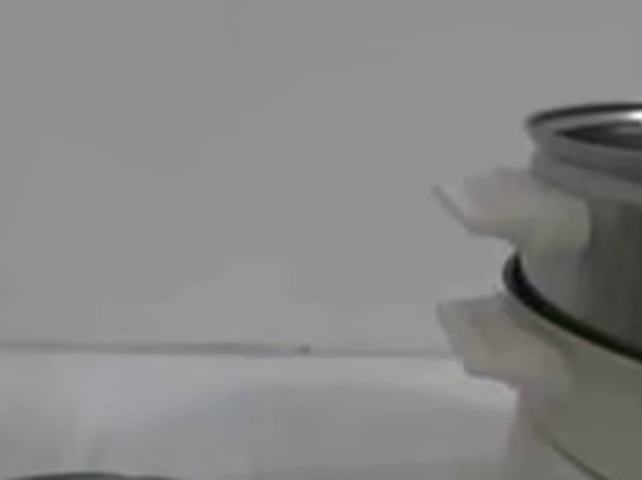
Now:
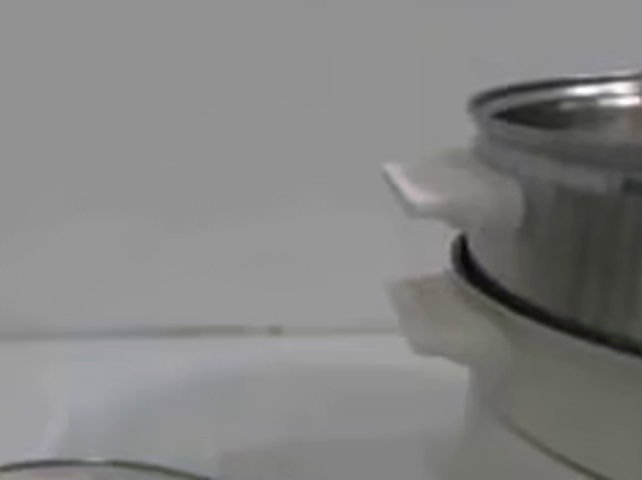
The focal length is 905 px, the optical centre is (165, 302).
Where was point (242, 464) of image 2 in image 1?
out of view
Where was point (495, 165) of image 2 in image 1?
[555, 184]
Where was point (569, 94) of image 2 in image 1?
[628, 119]
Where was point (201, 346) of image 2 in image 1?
[230, 363]
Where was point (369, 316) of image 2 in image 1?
[400, 338]
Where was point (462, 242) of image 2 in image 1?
[515, 263]
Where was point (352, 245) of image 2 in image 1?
[386, 265]
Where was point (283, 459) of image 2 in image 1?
out of view
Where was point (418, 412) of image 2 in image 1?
[452, 437]
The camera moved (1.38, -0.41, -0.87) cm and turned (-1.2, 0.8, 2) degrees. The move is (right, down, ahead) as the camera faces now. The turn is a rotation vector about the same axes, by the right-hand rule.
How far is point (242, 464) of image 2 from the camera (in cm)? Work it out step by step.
In image 1: out of view, so can't triangulate
Estimated depth ≈ 55.0 cm
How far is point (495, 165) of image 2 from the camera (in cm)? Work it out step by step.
In image 1: (555, 184)
Lens distortion: small
With the camera's turn undone = (555, 184) rotated by (1.2, -0.8, -2) degrees = (537, 152)
Shift in x = 537 − 495 = 42 px
Pixels from centre = 537 − 165 = 372 px
Depth = (focal length × move right − pixels from centre × move ahead) / shift = (905 × 1.38 − 372 × (-0.87)) / 42 = (1248.9 − (-323.64)) / 42 = 1572.54 / 42 = 37.4 cm
